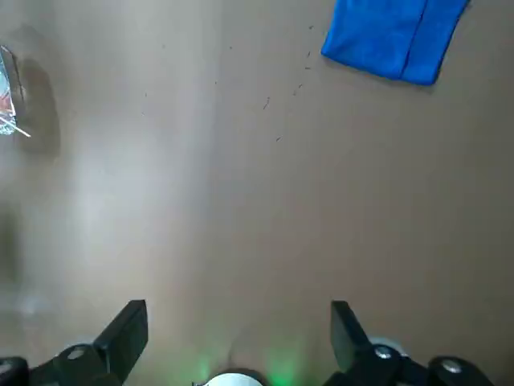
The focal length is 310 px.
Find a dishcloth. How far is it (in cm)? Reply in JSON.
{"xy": [393, 36], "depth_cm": 44.0}
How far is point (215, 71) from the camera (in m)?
0.477
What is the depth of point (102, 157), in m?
0.531
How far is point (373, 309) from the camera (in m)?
0.596
